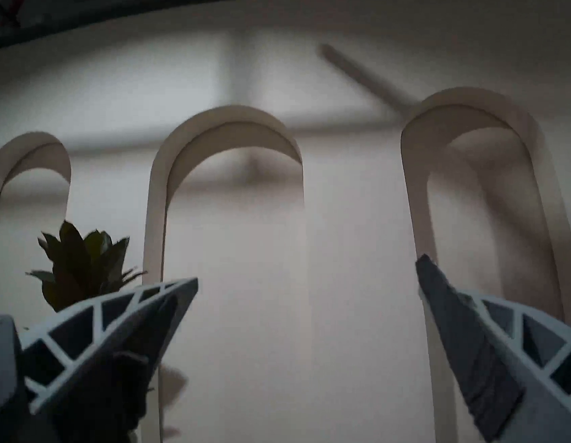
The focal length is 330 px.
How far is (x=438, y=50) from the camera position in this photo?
1661 mm

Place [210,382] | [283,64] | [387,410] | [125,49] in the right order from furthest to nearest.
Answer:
[125,49], [283,64], [210,382], [387,410]

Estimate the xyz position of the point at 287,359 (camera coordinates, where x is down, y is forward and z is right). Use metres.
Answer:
(0.669, 1.601, 0.007)

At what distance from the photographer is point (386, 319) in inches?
55.41

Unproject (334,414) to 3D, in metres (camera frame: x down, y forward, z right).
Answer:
(0.810, 1.355, 0.197)

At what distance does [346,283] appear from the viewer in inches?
57.57

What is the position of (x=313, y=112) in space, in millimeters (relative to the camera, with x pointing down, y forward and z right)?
(-563, 1668, 142)

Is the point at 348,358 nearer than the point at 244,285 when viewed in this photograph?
Yes

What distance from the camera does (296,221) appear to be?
1.743m

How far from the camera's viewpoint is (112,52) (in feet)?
6.342

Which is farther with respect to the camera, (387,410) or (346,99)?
(346,99)

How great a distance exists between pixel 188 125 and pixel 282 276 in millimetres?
969

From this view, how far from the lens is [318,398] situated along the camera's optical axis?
4.519 feet

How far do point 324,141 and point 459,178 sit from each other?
770mm

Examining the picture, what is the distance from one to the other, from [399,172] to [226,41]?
49.87 inches

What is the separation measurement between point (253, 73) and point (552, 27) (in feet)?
6.141

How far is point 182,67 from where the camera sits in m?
1.835

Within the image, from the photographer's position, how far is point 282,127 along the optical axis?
1732mm

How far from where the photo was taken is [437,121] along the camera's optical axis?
69.66 inches

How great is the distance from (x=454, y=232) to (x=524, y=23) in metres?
1.391

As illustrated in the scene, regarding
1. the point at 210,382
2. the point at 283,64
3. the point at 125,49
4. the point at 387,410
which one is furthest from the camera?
the point at 125,49

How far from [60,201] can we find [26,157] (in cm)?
49.4
